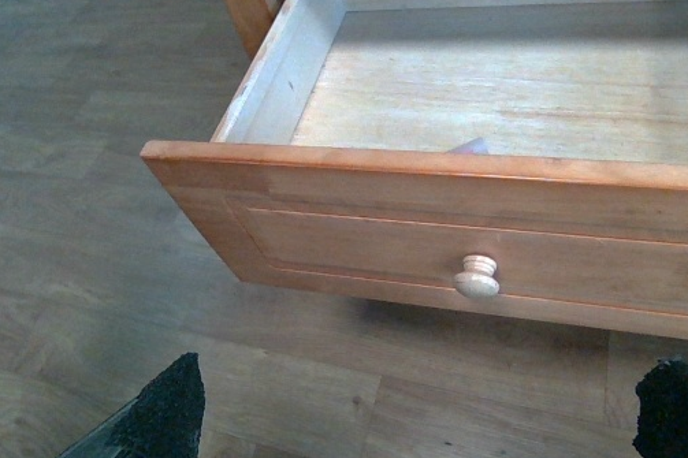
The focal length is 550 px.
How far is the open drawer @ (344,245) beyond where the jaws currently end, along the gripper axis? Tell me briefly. Looking down the gripper's axis, the fingertips are behind the open drawer @ (344,245) by 20.4 cm.
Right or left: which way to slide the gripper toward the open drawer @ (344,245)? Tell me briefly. Relative to my fingers, the open drawer @ (344,245) is on my left.
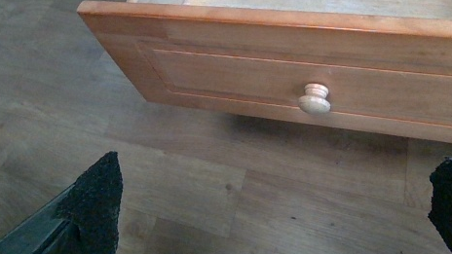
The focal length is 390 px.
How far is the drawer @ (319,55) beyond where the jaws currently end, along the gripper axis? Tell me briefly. Looking down the gripper's axis, the fingertips are behind the drawer @ (319,55) by 16.1 cm.
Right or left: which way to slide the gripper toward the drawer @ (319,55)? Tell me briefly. Relative to my fingers, the drawer @ (319,55) is on my right.
